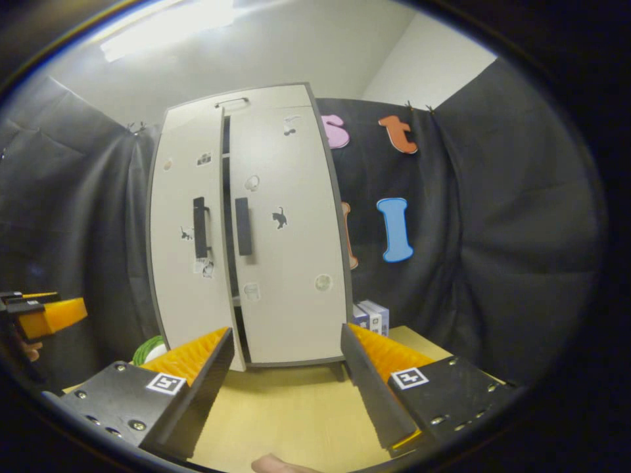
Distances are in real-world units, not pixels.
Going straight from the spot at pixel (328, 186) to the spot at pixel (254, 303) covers fifteen inches.
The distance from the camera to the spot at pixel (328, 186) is twenty-one inches.
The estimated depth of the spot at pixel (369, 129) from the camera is thirty-seven inches.
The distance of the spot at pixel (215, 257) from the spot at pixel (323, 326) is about thirteen inches.
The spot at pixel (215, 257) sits seventeen inches from the camera.
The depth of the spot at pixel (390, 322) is thirty-six inches.
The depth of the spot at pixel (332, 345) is nineteen inches.
